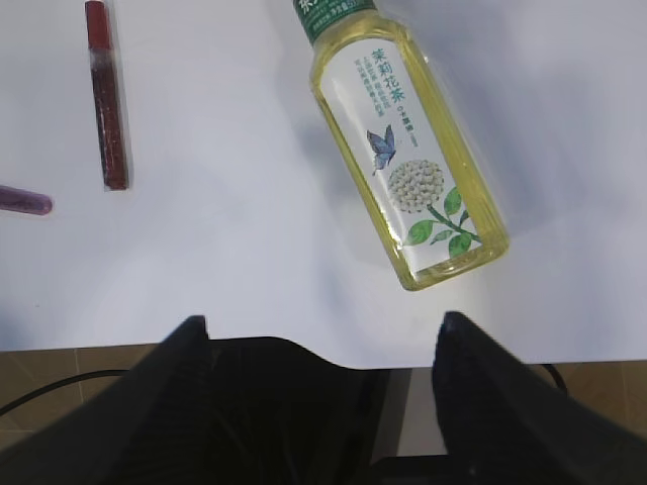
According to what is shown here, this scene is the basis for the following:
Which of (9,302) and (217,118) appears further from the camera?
(9,302)

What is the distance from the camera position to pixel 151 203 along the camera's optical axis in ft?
1.142

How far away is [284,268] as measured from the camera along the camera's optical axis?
32.6 centimetres

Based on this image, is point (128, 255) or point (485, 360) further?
point (128, 255)

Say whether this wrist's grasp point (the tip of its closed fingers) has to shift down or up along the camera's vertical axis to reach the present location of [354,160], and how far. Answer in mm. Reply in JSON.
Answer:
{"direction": "up", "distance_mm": 58}

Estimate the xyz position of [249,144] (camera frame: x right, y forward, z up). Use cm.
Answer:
(-5.0, 32.7, 5.2)

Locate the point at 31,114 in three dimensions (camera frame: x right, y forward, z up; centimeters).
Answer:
(-21.6, 36.8, 8.0)

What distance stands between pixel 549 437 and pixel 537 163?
24.1 centimetres

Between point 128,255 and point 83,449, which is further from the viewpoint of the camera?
point 128,255

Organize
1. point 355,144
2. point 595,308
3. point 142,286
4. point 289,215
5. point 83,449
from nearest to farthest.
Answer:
point 83,449
point 355,144
point 595,308
point 289,215
point 142,286

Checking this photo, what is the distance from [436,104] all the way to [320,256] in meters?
0.124

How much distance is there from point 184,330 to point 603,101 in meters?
0.263

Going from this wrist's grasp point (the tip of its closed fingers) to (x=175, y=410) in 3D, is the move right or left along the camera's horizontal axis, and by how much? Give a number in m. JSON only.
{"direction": "left", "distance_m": 0.026}

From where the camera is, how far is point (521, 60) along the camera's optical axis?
283 mm

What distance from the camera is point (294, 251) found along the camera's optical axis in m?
0.324

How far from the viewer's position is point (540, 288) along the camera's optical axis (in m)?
0.288

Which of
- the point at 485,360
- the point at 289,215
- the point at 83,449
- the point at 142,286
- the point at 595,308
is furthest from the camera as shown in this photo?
the point at 142,286

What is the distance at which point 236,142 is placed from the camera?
0.329m

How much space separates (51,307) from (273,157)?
8.21 inches

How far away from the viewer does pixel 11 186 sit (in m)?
0.377

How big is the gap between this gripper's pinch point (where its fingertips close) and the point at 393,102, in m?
0.150

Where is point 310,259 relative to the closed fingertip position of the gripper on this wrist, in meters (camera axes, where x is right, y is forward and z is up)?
(-0.008, 0.200, 0.002)

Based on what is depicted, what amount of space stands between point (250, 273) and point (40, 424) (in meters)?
1.396

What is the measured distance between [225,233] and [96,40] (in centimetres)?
15.7

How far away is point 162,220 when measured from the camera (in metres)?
0.347

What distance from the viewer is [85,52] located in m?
0.353

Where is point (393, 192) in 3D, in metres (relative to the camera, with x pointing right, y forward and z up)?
(0.034, 0.244, 0.015)
